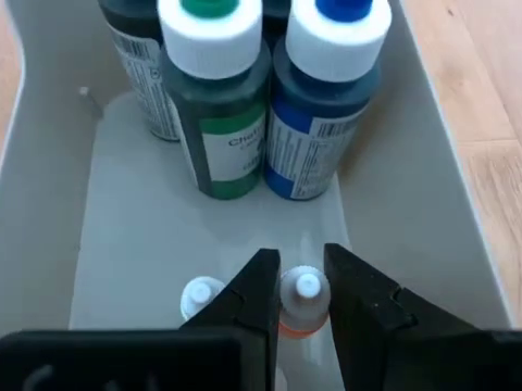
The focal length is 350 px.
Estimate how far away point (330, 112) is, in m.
0.108
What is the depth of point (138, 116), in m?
0.187
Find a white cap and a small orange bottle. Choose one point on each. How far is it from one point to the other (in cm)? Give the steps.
White cap: at (334, 47), depth ≈ 8.9 cm
Small orange bottle: at (305, 288), depth ≈ 8.8 cm
Gap in the image plane ≈ 6.2 cm
Depth gap = 8.9 − 8.8 = 0.1 cm
Total distance = √(gap in the image plane² + depth gap²) = √(6.2² + 0.1²) = 6.2 cm
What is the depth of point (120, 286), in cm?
15.2
